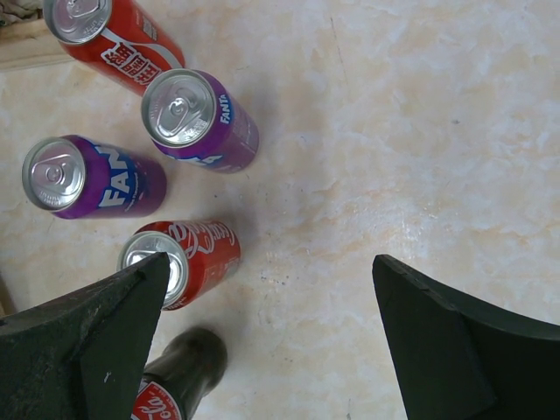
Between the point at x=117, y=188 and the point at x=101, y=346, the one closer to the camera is the point at x=101, y=346.
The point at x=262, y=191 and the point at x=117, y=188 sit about 13.0 centimetres from each other.
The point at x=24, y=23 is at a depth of 31.9 centimetres.
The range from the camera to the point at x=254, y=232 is 33.6 centimetres.
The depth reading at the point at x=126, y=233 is 35.8 centimetres.
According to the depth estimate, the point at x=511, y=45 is 30.1 centimetres from the camera.
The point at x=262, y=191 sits 33.5 centimetres from the camera.
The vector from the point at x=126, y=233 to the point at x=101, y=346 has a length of 28.7 centimetres.
